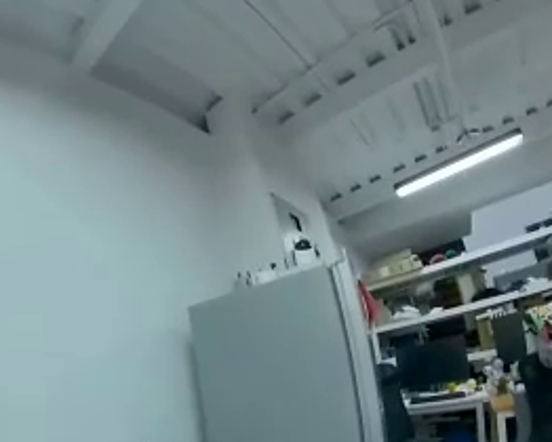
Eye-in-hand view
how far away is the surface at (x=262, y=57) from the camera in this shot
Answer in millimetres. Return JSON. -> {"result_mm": 2021}
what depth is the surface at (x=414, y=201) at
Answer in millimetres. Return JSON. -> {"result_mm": 3807}
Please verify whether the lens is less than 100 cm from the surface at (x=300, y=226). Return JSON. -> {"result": false}
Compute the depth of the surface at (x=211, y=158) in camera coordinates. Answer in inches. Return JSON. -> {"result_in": 80.3}
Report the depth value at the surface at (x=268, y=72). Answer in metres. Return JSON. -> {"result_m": 2.136}
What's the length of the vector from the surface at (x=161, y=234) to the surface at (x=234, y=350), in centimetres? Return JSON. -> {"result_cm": 62.4}
